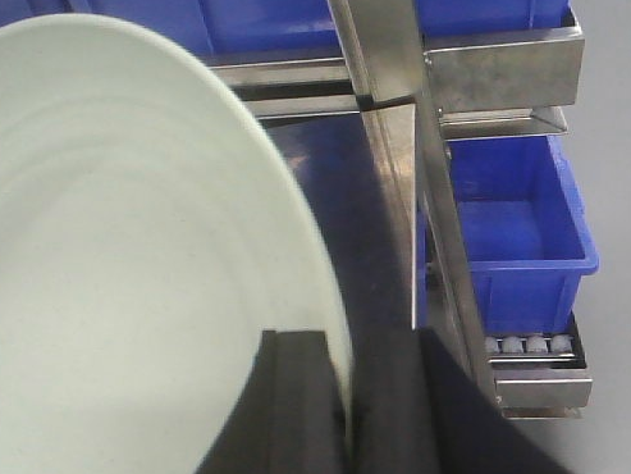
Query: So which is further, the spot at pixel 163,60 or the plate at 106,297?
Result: The plate at 106,297
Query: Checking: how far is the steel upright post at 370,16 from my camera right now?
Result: 46.2 cm
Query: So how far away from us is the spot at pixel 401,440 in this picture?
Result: 8.8 cm
